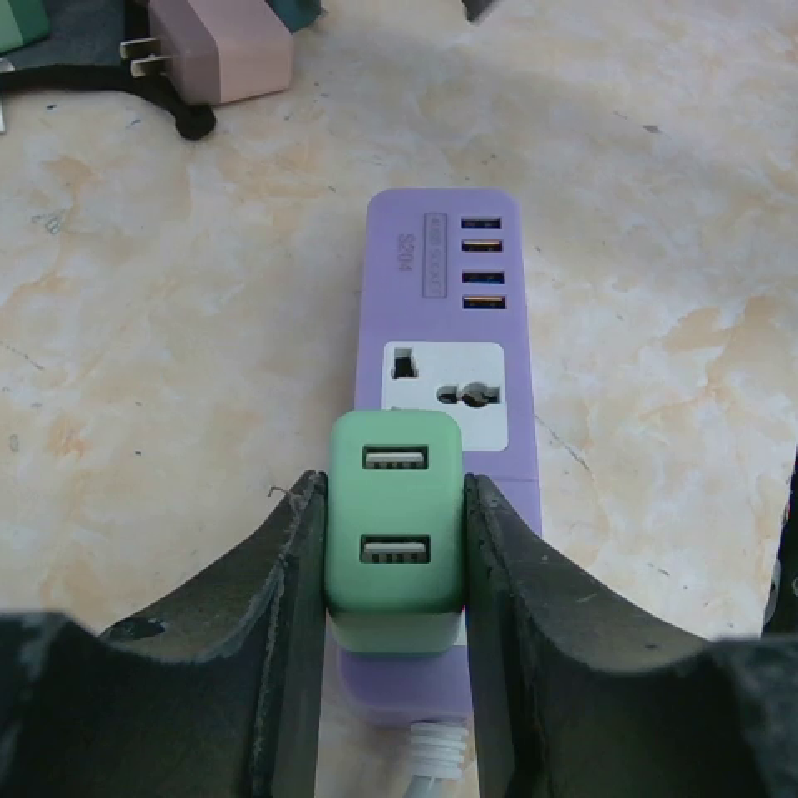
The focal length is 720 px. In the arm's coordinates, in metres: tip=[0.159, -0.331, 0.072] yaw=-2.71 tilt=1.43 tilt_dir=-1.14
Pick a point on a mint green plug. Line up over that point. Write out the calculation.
Mint green plug: pixel (398, 448)
Spot straight below the gripper: (397, 492)
Gap right in the image ≈ -0.001 m
Gap up in the image ≈ 0.002 m
Image right, in the arm's axes = (cos(yaw), sin(yaw)) = (cos(-2.71), sin(-2.71)) = (-0.908, -0.418)
Image up, in the arm's axes = (-sin(yaw), cos(yaw)) = (0.418, -0.908)
Move = gap right · image right + gap up · image up = -0.001 · (-0.908, -0.418) + 0.002 · (0.418, -0.908) = (0.002, -0.001) m
Goal = tip + move = (0.159, -0.331) + (0.002, -0.001) = (0.161, -0.332) m
Length of the move = √(0.002² + (-0.001)²) = 0.002 m
Lined up before moving (within 0.02 m)? 0.002 < 0.02, so yes
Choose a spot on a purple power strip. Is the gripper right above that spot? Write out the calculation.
Purple power strip: pixel (441, 231)
Spot straight below the gripper: (397, 492)
Gap right in the image ≈ 0.014 m
Gap up in the image ≈ 0.100 m
Image right, in the arm's axes = (cos(yaw), sin(yaw)) = (cos(-2.71), sin(-2.71)) = (-0.908, -0.418)
Image up, in the arm's axes = (-sin(yaw), cos(yaw)) = (0.418, -0.908)
Move = gap right · image right + gap up · image up = 0.014 · (-0.908, -0.418) + 0.100 · (0.418, -0.908) = (0.029, -0.097) m
Goal = tip + move = (0.159, -0.331) + (0.029, -0.097) = (0.188, -0.428) m
Length of the move = √(0.029² + (-0.097)²) = 0.101 m
Lined up (within 0.02 m)? 0.101 ≥ 0.02, so no
